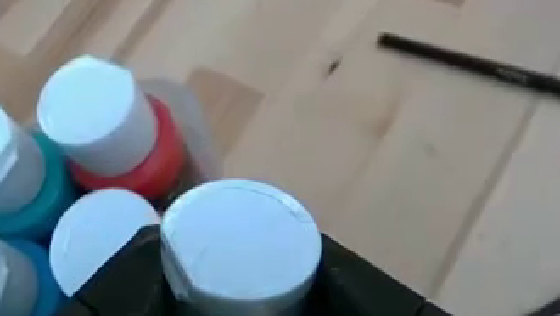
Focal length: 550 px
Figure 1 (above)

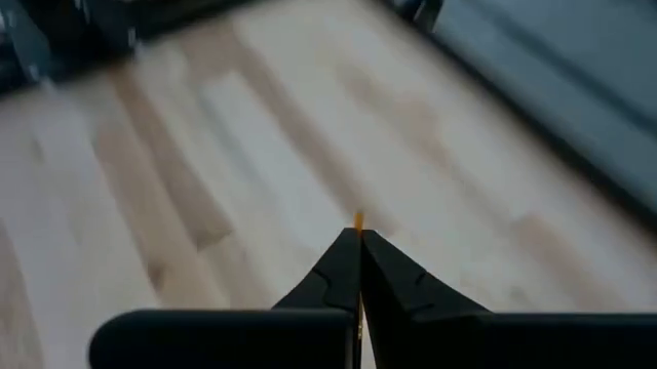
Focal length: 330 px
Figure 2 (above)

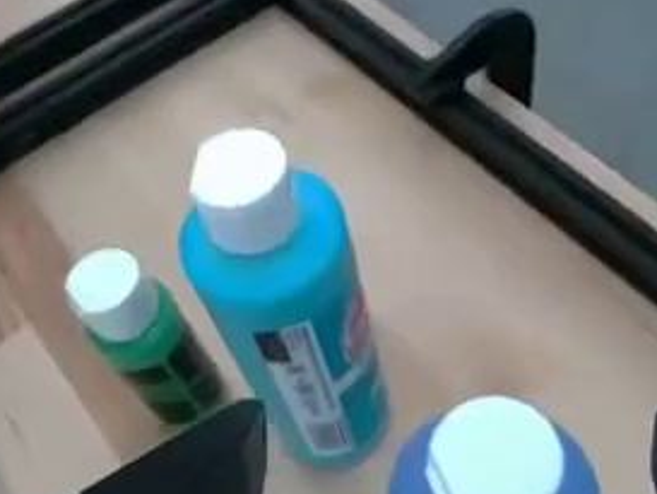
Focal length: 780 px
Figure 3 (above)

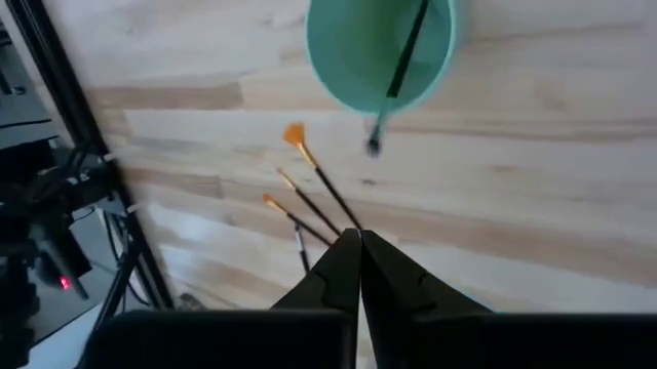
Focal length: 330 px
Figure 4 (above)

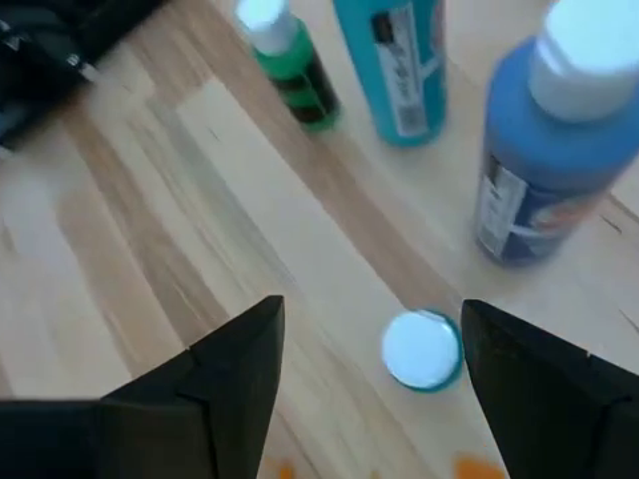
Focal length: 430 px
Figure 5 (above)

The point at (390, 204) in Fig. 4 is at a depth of 33.6 cm.
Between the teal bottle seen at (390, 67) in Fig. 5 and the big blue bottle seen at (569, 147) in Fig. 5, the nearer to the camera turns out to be the big blue bottle.
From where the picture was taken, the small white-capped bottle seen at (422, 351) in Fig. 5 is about 15.6 cm away.
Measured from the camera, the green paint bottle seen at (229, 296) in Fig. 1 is 8.1 cm away.
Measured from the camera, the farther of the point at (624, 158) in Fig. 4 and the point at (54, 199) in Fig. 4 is the point at (54, 199) in Fig. 4.
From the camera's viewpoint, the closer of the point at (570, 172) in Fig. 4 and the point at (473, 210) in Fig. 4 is the point at (570, 172) in Fig. 4.
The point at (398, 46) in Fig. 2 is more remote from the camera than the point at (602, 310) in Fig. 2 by 14.5 cm.
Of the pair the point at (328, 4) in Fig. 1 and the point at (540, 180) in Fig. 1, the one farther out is the point at (328, 4) in Fig. 1.
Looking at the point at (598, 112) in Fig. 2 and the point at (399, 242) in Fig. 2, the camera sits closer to the point at (399, 242) in Fig. 2.
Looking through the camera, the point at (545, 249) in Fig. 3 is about 37.4 cm away.
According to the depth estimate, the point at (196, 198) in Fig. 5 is 32.6 cm from the camera.
